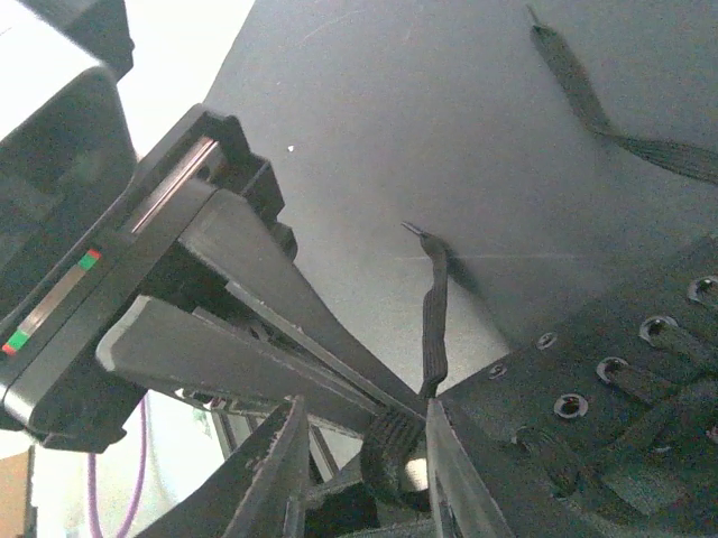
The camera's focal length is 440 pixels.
Q1. Guess how far the shoe at <611, 432> is from the lens. Give it in metres. Leave out the unit.
A1. 0.118

Q2. depth from camera for the surface at <541, 59>
Give it in metres. Leave out the unit.
A2. 0.224

Q3. How far off is the surface at <644, 260> from whoever took this picture? Give it in metres. Leave out the unit.
A3. 0.170

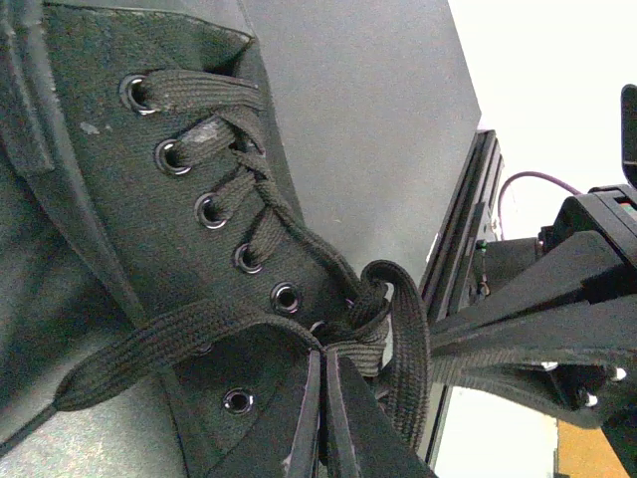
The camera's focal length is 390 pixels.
Q4. Guess how far the shoe at <100, 209> is from the lens. Give it in metres. Leave out the unit.
A4. 0.094

Q5. depth from camera for the surface at <144, 252>
Give it in metres. Leave out the unit.
A5. 0.097

Q6. How far off is the surface at <317, 412> from whoever took this picture? Give it in metres. Leave out the unit.
A6. 0.069

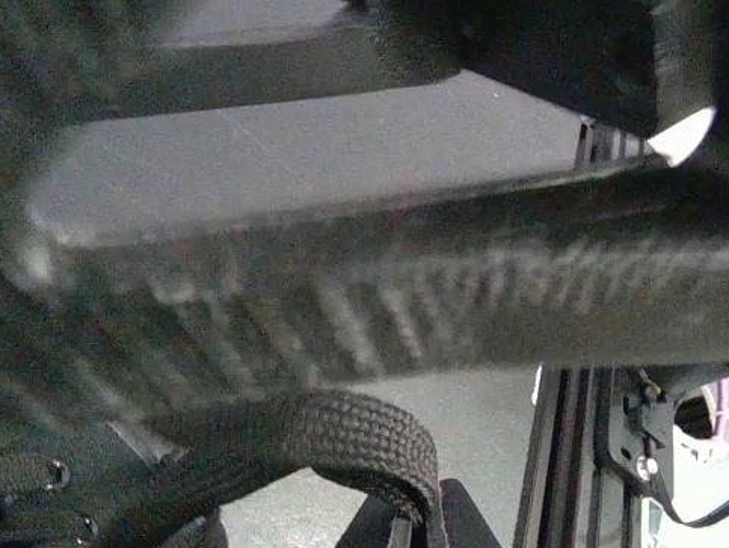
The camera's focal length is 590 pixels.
Q7. Guess how far the surface at <147, 148> is from the lens. Give it in metres. Leave out the unit.
A7. 0.260

Q8. depth from camera for the surface at <438, 148>
Give it in metres. Leave out the unit.
A8. 0.387

Q9. How far off is the surface at <52, 462> from whoever took this picture? Give it in metres. Leave out the unit.
A9. 0.147

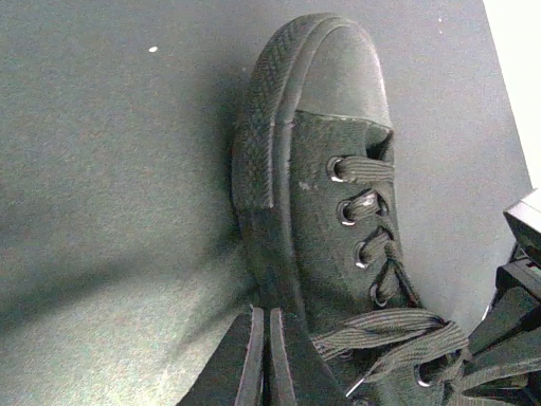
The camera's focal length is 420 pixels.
Q10. Guess how far the surface at <172, 51> is from the lens. Give it in metres. Leave out the unit.
A10. 0.158

Q11. depth from camera for the shoe at <316, 201>
Give it in metres. Leave out the unit.
A11. 0.150

Q12. How far off is the surface at <193, 287> from whoever took this picture? Give it in metres. Leave out the unit.
A12. 0.151

